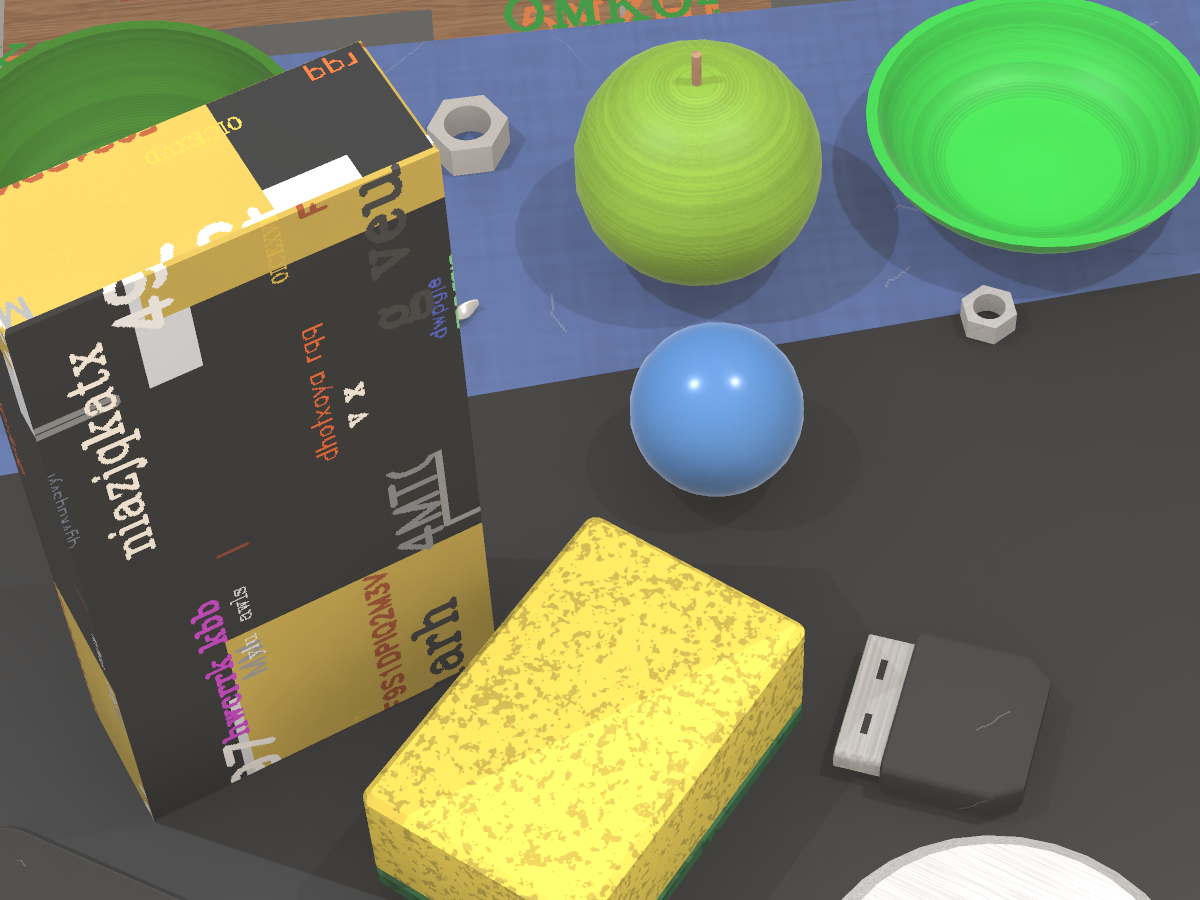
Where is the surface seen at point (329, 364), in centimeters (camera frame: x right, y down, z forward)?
(-5.5, -1.7, 60.0)

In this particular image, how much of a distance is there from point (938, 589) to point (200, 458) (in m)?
0.20

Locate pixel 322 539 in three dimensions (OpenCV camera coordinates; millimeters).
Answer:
(-60, 19, 643)

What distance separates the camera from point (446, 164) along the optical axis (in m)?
0.81

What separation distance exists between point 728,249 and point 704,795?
0.15 m

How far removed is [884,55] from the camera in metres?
0.83

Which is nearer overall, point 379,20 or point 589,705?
point 589,705

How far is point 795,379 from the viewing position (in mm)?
723

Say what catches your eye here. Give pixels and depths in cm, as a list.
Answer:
- nut [988,303]: 77.0 cm
- sponge [591,735]: 65.5 cm

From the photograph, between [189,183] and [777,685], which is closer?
[189,183]

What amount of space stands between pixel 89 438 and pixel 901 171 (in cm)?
28.0

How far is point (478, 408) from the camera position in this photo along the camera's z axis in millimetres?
759

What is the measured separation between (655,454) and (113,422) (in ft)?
0.58

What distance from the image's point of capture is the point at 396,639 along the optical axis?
0.69m

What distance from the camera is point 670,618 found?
0.67 m

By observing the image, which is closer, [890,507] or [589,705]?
[589,705]

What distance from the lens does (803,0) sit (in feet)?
5.61

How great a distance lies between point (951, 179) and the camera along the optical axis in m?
0.80
